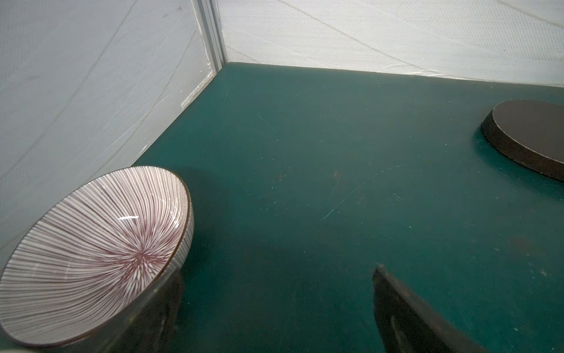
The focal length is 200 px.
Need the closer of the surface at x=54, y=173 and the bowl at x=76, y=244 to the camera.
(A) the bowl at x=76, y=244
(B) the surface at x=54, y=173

A

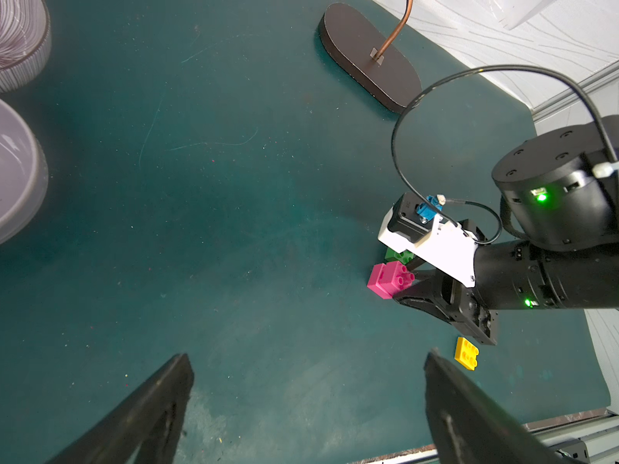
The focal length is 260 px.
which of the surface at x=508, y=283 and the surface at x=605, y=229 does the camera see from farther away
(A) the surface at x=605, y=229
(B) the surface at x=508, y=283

B

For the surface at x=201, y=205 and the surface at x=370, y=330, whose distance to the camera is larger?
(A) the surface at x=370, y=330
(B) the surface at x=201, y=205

A

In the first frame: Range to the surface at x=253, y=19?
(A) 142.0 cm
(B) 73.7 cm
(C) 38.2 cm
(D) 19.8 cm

C

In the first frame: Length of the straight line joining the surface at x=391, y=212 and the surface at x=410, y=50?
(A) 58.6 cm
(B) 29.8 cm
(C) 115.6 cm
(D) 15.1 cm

B

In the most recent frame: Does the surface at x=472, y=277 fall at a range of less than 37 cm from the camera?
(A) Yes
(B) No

A

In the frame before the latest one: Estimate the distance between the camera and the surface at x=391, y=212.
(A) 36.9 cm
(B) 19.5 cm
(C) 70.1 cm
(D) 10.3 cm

B

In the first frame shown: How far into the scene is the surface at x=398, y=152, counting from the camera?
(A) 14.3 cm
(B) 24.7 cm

B

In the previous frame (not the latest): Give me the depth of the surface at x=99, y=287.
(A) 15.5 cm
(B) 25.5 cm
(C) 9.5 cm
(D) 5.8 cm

A

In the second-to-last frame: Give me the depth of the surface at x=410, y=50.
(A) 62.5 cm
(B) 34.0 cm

B

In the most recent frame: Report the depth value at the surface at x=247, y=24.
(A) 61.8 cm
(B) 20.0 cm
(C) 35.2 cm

C

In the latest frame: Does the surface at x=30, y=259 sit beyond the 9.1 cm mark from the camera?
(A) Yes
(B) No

A

